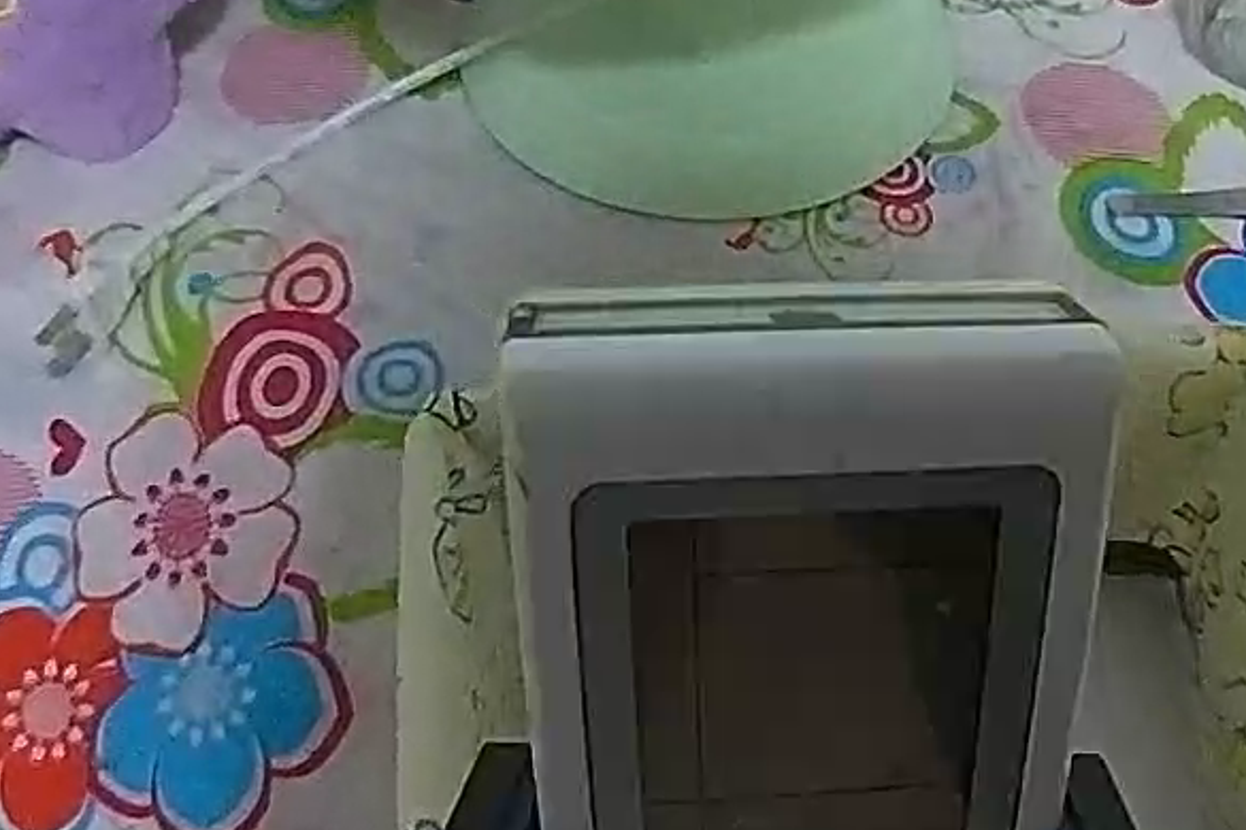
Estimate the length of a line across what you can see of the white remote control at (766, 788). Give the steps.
Real size ≈ 4.2 cm
Endpoints: (540, 799), (1065, 774)
Size in the image = √((1065 − 540)² + (799 − 774)²) = 526 px
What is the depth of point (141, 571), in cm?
33.0
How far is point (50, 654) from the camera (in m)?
0.315
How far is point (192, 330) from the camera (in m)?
0.373
